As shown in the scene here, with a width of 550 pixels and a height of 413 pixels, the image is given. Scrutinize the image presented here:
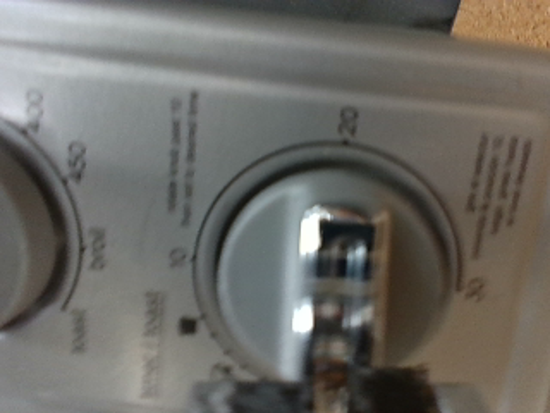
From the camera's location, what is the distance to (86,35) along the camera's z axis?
0.252 ft

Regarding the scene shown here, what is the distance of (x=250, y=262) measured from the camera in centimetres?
8.1

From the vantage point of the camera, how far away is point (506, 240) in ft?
0.279

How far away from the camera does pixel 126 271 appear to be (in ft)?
0.282

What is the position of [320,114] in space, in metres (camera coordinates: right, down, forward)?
(0.005, -0.014, 0.079)

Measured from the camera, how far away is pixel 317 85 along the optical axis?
3.07 inches

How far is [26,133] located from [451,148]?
0.212 ft

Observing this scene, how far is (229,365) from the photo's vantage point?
9.0cm

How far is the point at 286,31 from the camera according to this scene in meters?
0.077

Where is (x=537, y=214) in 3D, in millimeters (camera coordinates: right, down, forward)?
(40, 1, 84)

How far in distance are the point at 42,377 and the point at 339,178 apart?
6.2cm

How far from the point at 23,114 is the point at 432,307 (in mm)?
70

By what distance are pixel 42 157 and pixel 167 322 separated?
0.108 feet

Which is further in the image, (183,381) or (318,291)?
(183,381)

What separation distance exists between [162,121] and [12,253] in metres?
0.030

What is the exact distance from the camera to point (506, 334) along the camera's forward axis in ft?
0.294

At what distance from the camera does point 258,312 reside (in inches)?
3.22

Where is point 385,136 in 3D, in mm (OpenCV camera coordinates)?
(15, -10, 80)

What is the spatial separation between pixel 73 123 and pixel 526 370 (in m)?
0.085
